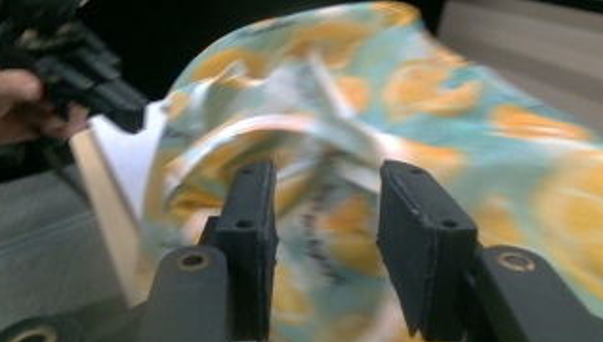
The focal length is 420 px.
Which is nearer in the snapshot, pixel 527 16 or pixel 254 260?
pixel 254 260

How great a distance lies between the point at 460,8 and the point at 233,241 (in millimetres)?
1874

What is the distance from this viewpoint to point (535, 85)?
1576 mm

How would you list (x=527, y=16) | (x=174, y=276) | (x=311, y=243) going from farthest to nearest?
(x=527, y=16) → (x=311, y=243) → (x=174, y=276)

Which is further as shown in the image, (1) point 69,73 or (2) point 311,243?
(1) point 69,73

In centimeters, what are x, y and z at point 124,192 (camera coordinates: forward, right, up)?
(45.1, -19.4, -2.3)

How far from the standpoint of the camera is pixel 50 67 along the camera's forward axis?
293 mm

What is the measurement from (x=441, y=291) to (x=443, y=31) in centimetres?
191.8

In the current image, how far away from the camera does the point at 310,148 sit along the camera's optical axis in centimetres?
17.9

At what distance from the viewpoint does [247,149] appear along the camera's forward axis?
18.5cm

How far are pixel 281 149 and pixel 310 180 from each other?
0.018m

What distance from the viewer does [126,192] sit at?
1.476ft

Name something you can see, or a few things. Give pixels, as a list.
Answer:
- cloth (481, 140)

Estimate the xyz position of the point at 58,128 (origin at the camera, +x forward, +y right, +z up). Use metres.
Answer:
(0.350, -0.209, 0.036)

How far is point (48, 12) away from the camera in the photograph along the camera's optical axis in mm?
291

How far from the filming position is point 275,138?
0.182m

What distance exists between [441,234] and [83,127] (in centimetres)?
36.8

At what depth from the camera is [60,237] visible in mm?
1460
